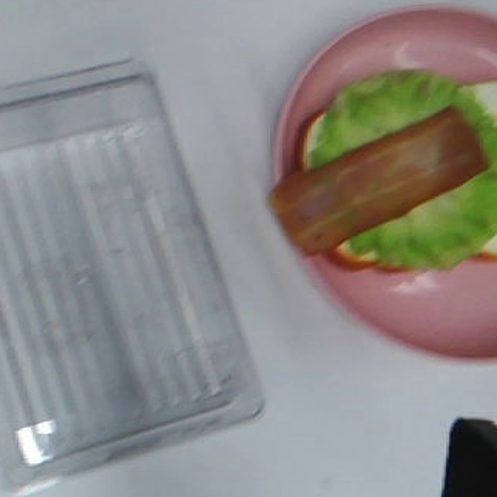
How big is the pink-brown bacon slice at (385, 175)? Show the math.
Real span ≈ 12.2 cm
Endpoints: (282, 225), (474, 133)
Apparent span = √((474 − 282)² + (225 − 133)²) = 213 px
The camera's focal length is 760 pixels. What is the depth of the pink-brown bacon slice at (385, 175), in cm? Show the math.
Depth = focal length × real span / apparent span = 760 × 12.2 / 213 = 43.5 cm
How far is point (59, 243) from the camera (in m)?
0.419
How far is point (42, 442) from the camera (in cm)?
40.3
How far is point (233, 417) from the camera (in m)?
0.419
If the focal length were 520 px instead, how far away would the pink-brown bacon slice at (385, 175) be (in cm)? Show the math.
Depth = focal length × real span / apparent span = 520 × 12.2 / 213 = 29.8 cm
